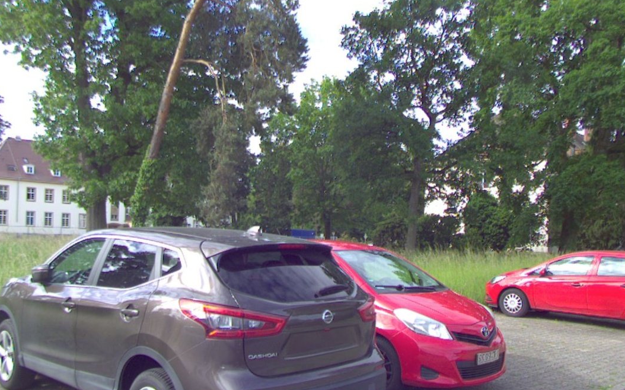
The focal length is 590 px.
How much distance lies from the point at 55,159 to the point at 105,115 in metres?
6.20

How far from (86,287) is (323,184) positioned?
2143 inches

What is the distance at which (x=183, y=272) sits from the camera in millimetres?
3811

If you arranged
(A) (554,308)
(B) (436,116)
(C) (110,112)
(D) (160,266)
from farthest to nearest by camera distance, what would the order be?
(B) (436,116)
(C) (110,112)
(A) (554,308)
(D) (160,266)

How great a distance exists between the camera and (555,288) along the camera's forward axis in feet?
40.4

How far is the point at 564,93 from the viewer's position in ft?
136

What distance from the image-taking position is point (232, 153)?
26.2 metres

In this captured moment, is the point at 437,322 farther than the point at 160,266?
Yes

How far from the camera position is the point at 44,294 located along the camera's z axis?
498cm

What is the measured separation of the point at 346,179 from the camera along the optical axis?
35578 millimetres

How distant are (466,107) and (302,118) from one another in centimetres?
2033

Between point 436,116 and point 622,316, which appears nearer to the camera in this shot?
point 622,316

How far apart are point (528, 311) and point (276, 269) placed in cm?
996

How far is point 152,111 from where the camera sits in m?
28.2

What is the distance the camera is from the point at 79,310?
440 cm

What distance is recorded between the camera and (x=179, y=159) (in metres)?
29.9

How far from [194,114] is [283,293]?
1166 inches

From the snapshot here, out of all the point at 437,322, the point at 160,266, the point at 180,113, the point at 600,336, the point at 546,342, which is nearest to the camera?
the point at 160,266

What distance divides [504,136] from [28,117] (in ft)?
85.7

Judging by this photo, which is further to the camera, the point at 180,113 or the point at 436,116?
the point at 436,116

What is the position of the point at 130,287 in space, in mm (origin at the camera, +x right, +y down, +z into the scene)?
(-1320, 644, 4124)

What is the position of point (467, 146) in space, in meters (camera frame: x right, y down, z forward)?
(9.26, -2.79, 36.82)

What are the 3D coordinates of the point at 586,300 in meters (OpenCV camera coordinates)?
(5.32, 1.99, 11.93)
